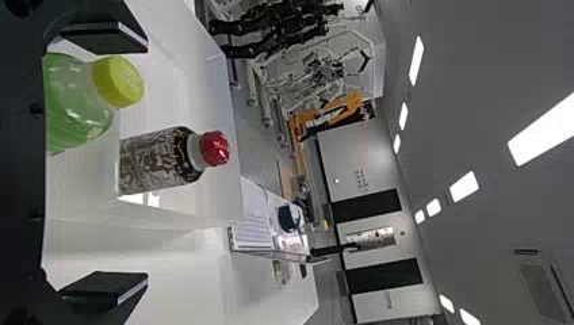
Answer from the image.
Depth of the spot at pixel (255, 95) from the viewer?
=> 3.89 m
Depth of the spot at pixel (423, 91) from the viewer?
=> 5.40 m
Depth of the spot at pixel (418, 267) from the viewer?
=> 8.03 m
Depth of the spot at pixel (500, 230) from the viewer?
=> 3.67 m
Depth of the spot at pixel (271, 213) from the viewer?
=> 1.28 m
